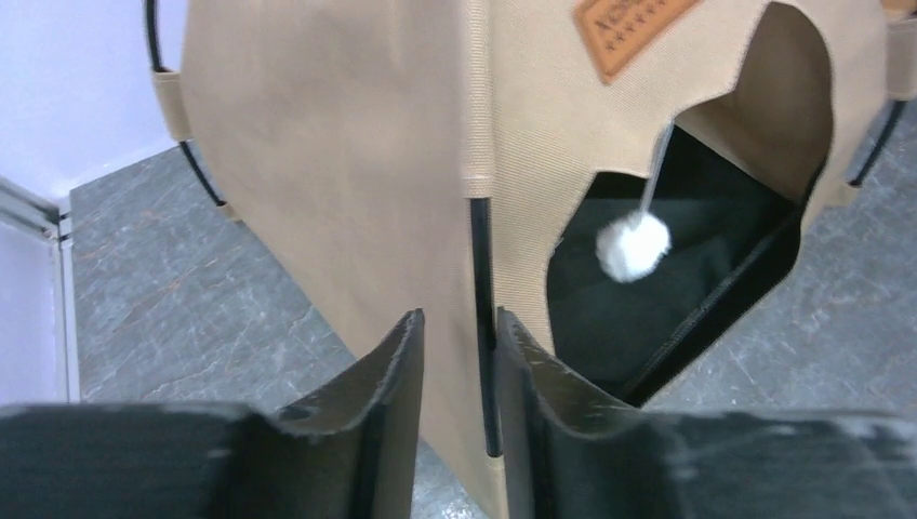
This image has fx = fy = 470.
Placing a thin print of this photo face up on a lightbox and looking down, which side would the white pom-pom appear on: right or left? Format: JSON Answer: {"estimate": "right"}
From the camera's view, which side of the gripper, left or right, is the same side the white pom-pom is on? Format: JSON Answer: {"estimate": "right"}
